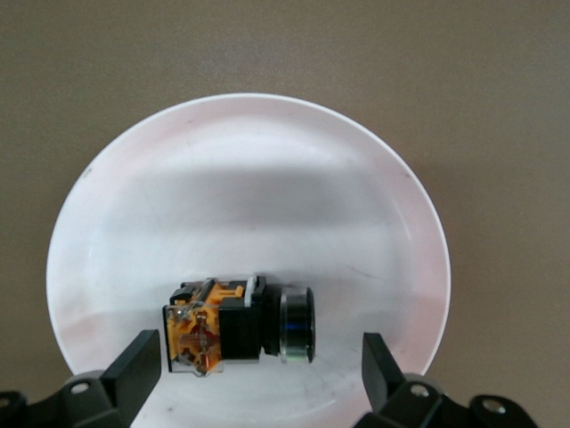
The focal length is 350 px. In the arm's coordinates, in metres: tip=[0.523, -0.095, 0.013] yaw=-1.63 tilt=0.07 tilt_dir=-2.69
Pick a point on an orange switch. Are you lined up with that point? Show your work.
Orange switch: pixel (235, 326)
Going straight down, the gripper lands at: (264, 341)
Offset right in the image ≈ -0.012 m
Offset up in the image ≈ 0.014 m
Image right, in the arm's axes = (cos(yaw), sin(yaw)) = (cos(-1.63), sin(-1.63)) = (-0.059, -0.998)
Image up, in the arm's axes = (-sin(yaw), cos(yaw)) = (0.998, -0.059)
Move = offset right × image right + offset up × image up = -0.012 × (-0.059, -0.998) + 0.014 × (0.998, -0.059) = (0.015, 0.011) m
New position = tip + move = (0.523, -0.095) + (0.015, 0.011) = (0.538, -0.084) m
Length of the move = √(0.015² + 0.011²) = 0.019 m
Lined up (within 0.02 m)? 0.019 < 0.02, so yes
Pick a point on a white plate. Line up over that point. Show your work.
White plate: pixel (248, 178)
Going straight down, the gripper lands at: (264, 341)
Offset right in the image ≈ -0.005 m
Offset up in the image ≈ 0.076 m
Image right, in the arm's axes = (cos(yaw), sin(yaw)) = (cos(-1.63), sin(-1.63)) = (-0.059, -0.998)
Image up, in the arm's axes = (-sin(yaw), cos(yaw)) = (0.998, -0.059)
Move = offset right × image right + offset up × image up = -0.005 × (-0.059, -0.998) + 0.076 × (0.998, -0.059) = (0.076, 0.001) m
New position = tip + move = (0.523, -0.095) + (0.076, 0.001) = (0.599, -0.094) m
Length of the move = √(0.076² + 0.001²) = 0.076 m
Already lined up (within 0.02 m)? 0.076 ≥ 0.02, so no
